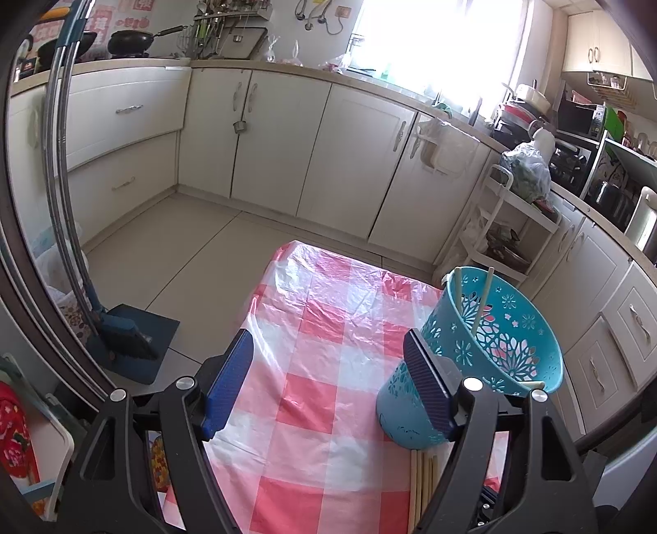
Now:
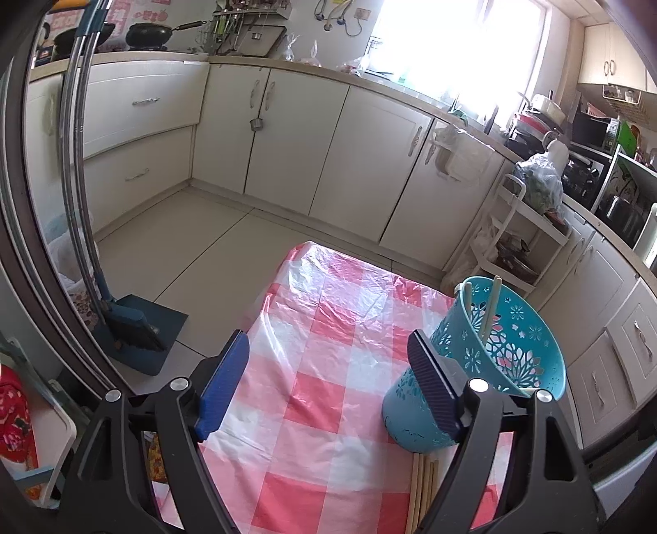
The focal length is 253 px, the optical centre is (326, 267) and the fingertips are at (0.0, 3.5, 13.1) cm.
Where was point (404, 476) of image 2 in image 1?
[402, 474]
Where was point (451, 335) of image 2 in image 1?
[440, 328]
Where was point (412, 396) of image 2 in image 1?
[405, 392]
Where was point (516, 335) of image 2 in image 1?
[509, 325]
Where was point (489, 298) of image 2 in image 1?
[480, 288]
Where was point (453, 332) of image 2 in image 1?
[442, 324]
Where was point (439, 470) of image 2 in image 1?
[438, 467]
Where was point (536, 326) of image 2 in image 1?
[530, 315]
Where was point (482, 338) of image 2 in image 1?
[474, 329]
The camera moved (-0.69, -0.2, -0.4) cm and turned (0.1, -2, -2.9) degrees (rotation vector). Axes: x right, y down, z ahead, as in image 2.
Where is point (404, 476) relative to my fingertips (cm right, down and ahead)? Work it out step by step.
Same point in image 1: (402, 474)
Lens distortion: too large to triangulate
Estimated depth ~ 17.7 cm
Right of the camera ~ 7.7 cm
Down from the camera ~ 20.7 cm
Offset = (right, down, depth) - fingertips = (7.7, 20.7, 17.7) - (0.0, 3.5, 13.1) = (7.7, 17.2, 4.6) cm
Between the fingers? no
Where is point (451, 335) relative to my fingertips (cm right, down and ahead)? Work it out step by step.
Same point in image 1: (440, 328)
Lens distortion: too large to triangulate
Estimated depth ~ 15.9 cm
Right of the camera ~ 8.8 cm
Down from the camera ~ 4.8 cm
Offset = (right, down, depth) - fingertips = (8.8, 4.8, 15.9) - (0.0, 3.5, 13.1) = (8.8, 1.3, 2.8) cm
Between the fingers? no
